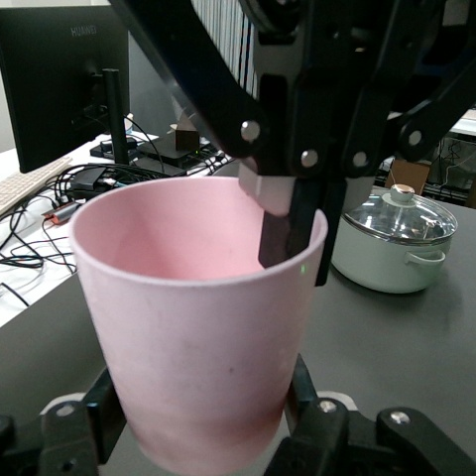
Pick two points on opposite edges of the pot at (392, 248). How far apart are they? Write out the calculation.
Real size ≈ 21.2 cm
Opposite edges: (371, 288), (414, 191)
Apparent size = √((414 − 371)² + (288 − 191)²) = 106 px
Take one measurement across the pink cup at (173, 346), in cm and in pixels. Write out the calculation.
Real size ≈ 9.6 cm
Opposite edges: (150, 458), (209, 177)
Apparent size = √((209 − 150)² + (458 − 177)²) = 287 px
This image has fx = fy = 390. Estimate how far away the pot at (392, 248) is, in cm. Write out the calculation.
Distance = focal length × real size / apparent size = 390 × 21.2 / 106 = 78.0 cm
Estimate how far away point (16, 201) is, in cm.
99.6
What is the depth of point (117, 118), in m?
1.011
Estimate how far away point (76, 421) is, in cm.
10.8
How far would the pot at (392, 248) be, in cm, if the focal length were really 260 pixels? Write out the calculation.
Distance = focal length × real size / apparent size = 260 × 21.2 / 106 = 52.0 cm
